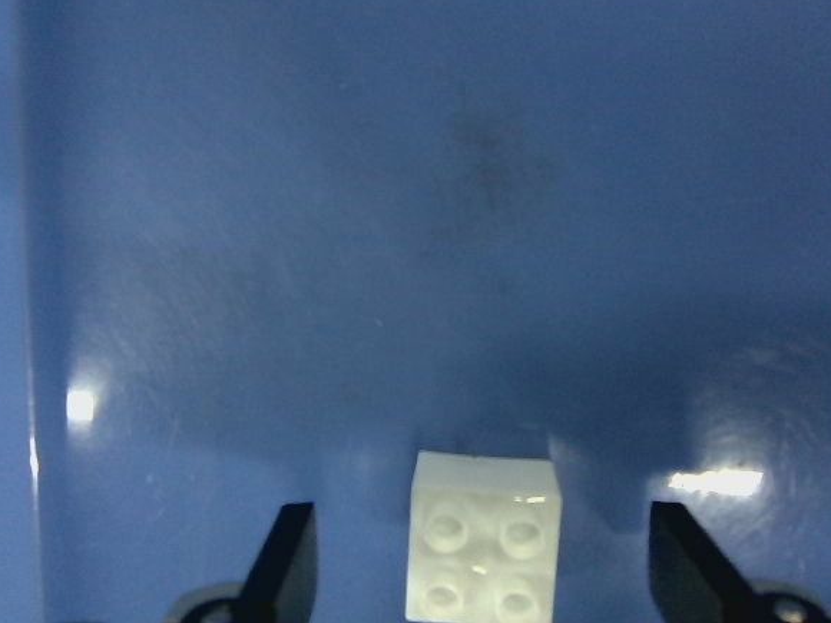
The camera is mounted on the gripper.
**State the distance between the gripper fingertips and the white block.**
2cm

